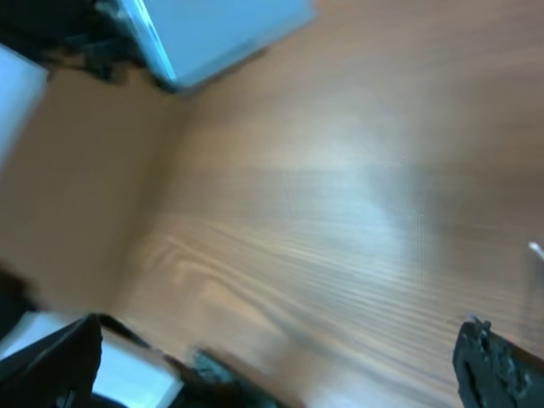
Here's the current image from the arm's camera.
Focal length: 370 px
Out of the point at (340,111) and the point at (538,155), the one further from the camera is the point at (340,111).
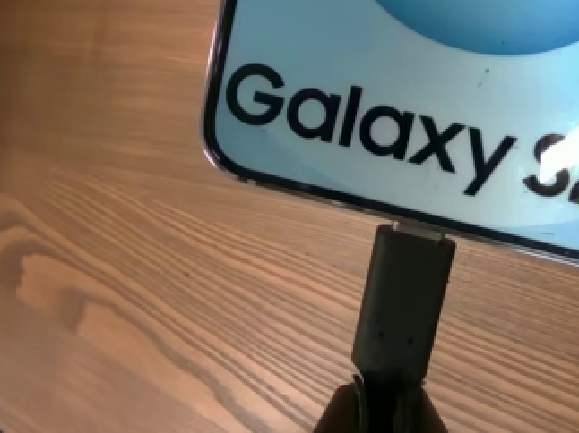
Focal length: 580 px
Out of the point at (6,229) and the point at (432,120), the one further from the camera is the point at (6,229).
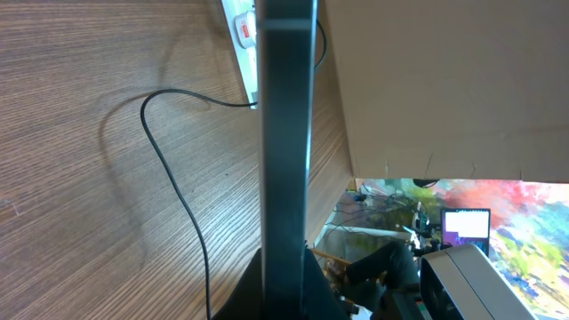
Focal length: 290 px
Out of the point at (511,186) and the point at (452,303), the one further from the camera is the point at (511,186).
